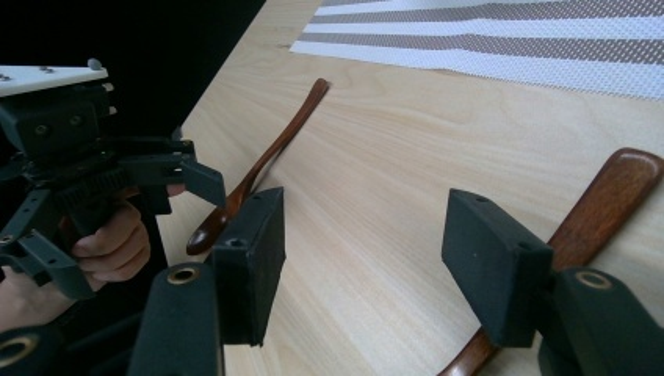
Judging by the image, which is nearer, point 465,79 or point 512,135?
point 512,135

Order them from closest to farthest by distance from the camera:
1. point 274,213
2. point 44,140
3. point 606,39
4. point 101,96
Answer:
point 274,213 → point 606,39 → point 44,140 → point 101,96

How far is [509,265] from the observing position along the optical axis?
0.07 m

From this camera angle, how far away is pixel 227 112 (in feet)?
1.39

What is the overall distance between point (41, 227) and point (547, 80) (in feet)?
0.88

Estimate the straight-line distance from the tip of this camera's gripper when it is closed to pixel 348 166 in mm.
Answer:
114

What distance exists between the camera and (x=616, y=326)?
0.173ft

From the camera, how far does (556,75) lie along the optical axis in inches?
6.10

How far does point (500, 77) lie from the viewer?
0.576ft

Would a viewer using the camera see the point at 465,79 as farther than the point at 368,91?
No

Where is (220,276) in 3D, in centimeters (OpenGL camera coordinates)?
(-2.3, -1.8, -7.0)

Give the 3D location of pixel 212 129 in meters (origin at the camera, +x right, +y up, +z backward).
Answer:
(-0.153, 0.075, -0.436)

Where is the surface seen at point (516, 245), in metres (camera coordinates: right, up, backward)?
(0.038, -0.012, -0.069)

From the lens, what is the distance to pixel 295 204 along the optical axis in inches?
9.68

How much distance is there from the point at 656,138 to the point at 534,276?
0.10 m

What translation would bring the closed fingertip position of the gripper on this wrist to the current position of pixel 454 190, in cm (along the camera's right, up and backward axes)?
(2.7, 0.6, 1.3)

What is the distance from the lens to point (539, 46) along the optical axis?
0.552 ft

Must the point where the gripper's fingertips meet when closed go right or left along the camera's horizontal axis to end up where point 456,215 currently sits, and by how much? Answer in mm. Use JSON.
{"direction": "right", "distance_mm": 26}

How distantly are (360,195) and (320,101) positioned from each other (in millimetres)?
115

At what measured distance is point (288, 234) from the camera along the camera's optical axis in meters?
0.23

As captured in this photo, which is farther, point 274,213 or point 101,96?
point 101,96

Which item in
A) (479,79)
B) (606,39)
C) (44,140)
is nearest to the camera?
(606,39)

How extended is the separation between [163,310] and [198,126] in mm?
466

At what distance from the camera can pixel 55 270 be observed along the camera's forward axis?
153 millimetres

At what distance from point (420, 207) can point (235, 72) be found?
0.39 m

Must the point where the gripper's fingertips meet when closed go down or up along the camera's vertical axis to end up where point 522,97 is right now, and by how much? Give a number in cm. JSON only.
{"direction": "up", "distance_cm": 5.0}

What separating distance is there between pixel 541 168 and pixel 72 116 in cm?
26.5
